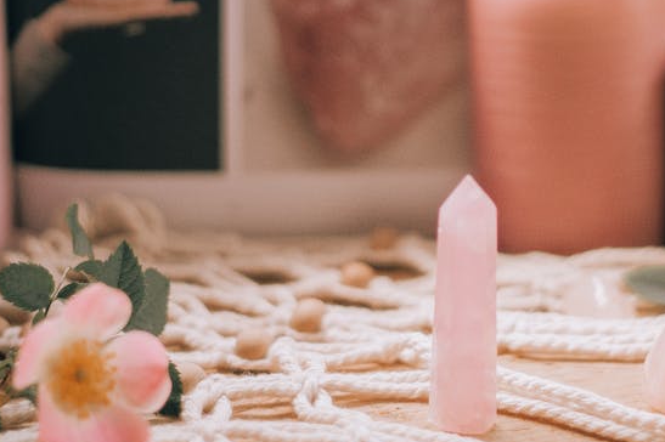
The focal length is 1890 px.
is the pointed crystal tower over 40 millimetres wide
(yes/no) No
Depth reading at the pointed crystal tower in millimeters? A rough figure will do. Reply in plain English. Estimated at 576 millimetres.
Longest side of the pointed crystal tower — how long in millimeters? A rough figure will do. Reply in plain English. close to 79 millimetres
